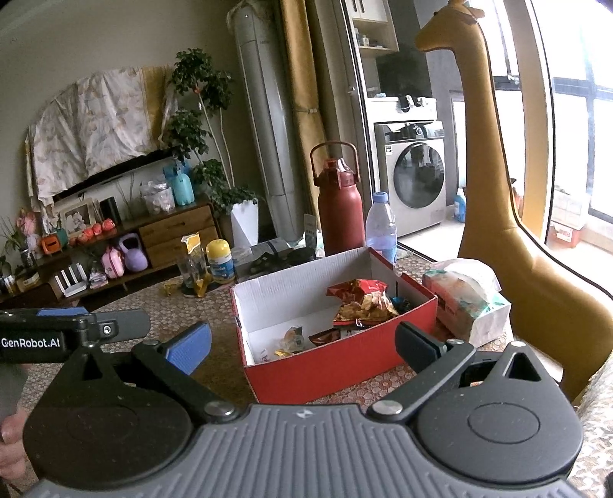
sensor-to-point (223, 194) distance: 179 centimetres
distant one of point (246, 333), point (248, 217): Point (248, 217)
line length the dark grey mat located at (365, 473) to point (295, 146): Not in the image
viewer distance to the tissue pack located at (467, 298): 38 centimetres
